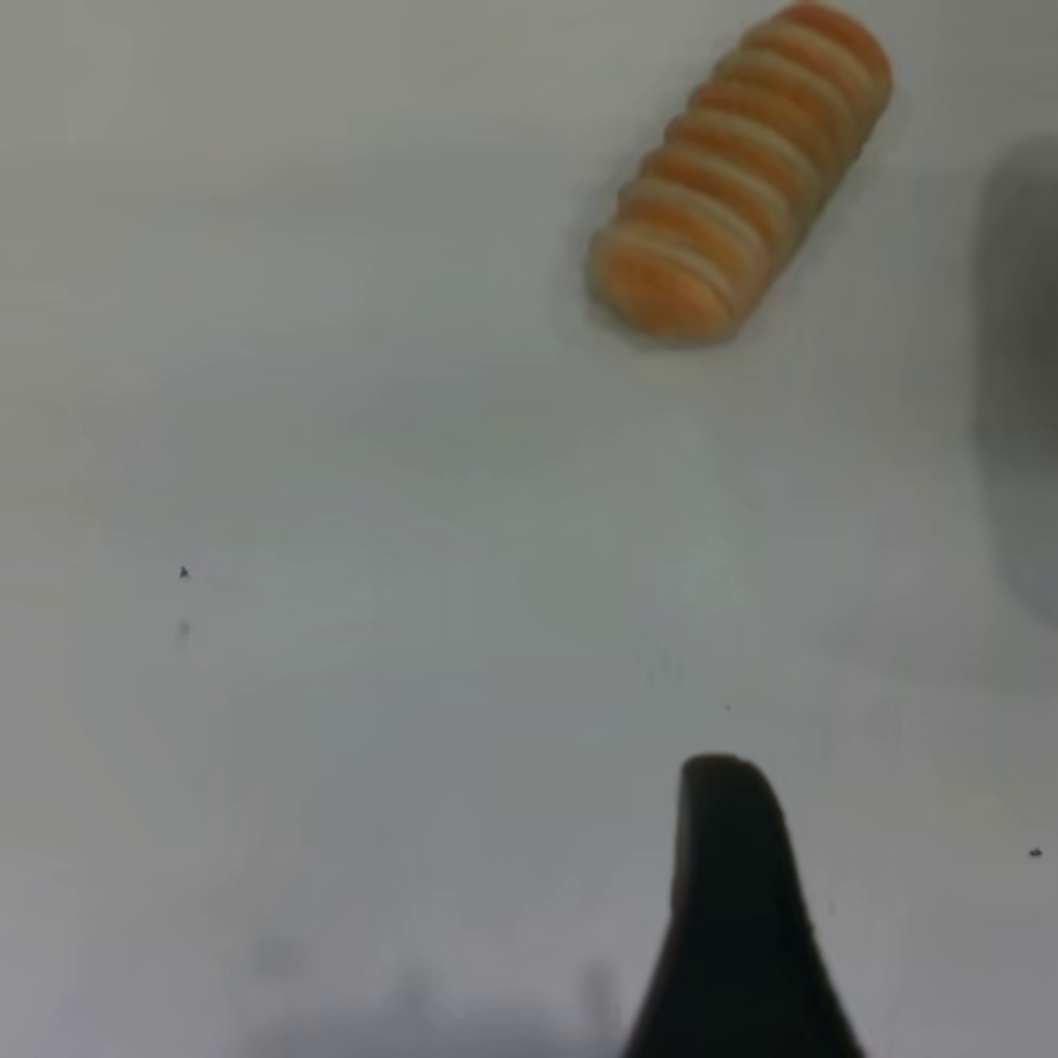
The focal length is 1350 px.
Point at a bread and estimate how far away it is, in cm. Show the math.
Pixel: (717, 210)
Endpoints: (673, 123), (811, 222)
Size in pixels = √((811 − 673)² + (222 − 123)²) = 170 px
Actual size ≈ 6.2 cm
Depth = focal length × actual size ÷ size in pixels = 1350 × 6.2 ÷ 170 = 49.2 cm
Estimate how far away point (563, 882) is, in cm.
43.4
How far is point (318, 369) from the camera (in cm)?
49.6
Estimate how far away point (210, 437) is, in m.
0.49
